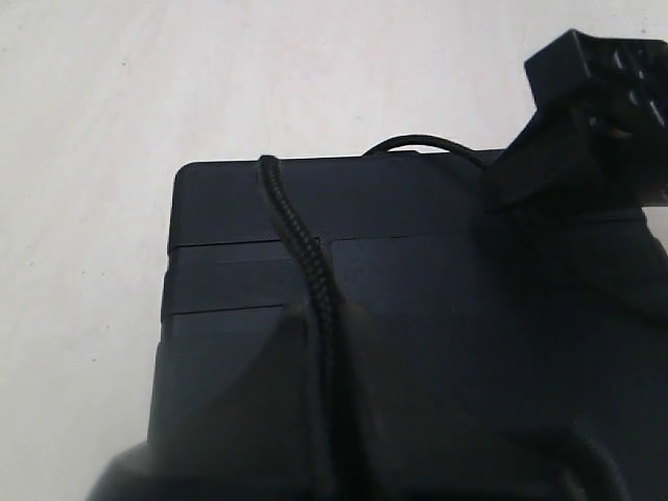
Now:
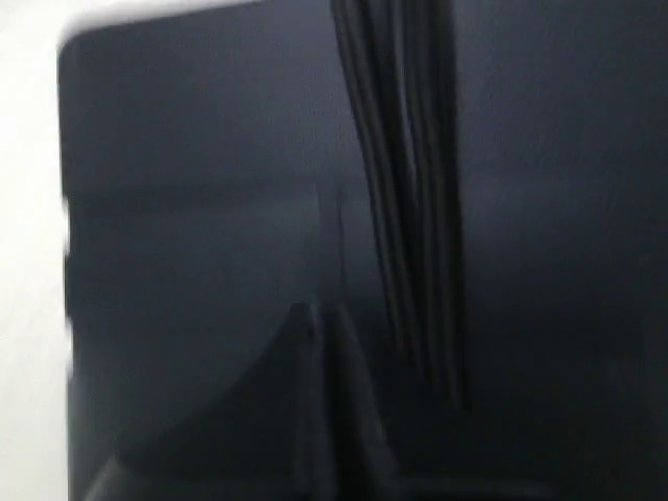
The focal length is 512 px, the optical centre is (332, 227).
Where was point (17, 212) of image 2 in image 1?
[68, 143]
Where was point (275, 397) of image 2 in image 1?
on the gripper
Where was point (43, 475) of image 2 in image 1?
[95, 328]
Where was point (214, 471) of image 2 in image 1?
on the gripper
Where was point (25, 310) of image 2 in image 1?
[78, 215]
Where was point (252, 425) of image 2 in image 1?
on the gripper
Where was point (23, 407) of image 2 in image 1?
[77, 282]
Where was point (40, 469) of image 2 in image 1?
[93, 324]
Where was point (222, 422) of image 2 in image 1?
on the gripper
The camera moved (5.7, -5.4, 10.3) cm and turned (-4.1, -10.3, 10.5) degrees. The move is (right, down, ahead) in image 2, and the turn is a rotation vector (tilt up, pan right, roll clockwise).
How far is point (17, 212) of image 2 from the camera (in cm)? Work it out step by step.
In image 1: (68, 143)
Lens distortion: small
With the camera's turn undone = (68, 143) rotated by (4.1, 10.3, -10.5) degrees = (160, 151)
Parallax in x = 160 - 17 = 143 px
Pixels from centre = 160 - 332 = -172 px
Depth = (focal length · move right - pixels from centre · move ahead) / parallax = (512 · 5.7 - (-172) · 10.3) / 143 = (2918.4 - (-1771.6)) / 143 = 4690 / 143 = 32.8 cm
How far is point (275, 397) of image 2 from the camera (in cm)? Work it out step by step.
In image 1: it moves with the camera, so can't triangulate
Depth ≈ 7.4 cm
